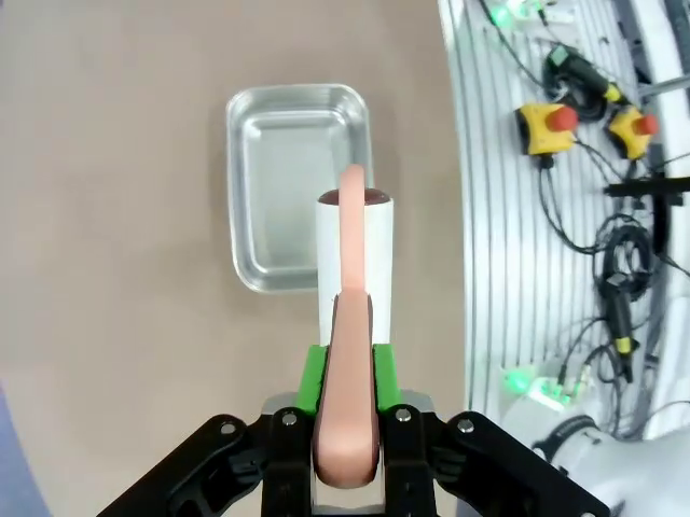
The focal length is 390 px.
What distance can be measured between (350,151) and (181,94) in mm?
189

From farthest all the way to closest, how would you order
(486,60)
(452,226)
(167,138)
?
(486,60)
(452,226)
(167,138)

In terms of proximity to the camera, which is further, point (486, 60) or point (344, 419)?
point (486, 60)

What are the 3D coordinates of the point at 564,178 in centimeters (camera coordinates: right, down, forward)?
(38.8, -15.2, 60.6)

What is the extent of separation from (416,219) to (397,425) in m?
0.331

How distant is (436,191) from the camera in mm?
414

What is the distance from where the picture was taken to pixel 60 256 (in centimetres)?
35.1

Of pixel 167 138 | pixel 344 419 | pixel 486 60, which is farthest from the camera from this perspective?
pixel 486 60

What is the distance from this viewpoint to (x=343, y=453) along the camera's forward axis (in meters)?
0.098

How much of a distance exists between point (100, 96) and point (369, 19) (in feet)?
1.021

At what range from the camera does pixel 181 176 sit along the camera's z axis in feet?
1.207

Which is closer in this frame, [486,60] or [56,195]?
[56,195]

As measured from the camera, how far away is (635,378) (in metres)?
0.673

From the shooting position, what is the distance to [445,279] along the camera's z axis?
16.72 inches

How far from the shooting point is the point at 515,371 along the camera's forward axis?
2.030ft

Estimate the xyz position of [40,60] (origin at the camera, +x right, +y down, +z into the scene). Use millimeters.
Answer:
(-365, -245, 319)

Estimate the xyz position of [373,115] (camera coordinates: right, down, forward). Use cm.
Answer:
(3.1, -15.8, 39.5)

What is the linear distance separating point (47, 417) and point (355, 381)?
1.533 feet

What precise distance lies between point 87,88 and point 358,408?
0.438 meters

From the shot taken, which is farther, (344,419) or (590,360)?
(590,360)

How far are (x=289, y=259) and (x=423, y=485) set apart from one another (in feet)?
1.069

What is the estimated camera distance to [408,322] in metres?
0.422

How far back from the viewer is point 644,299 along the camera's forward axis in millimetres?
655
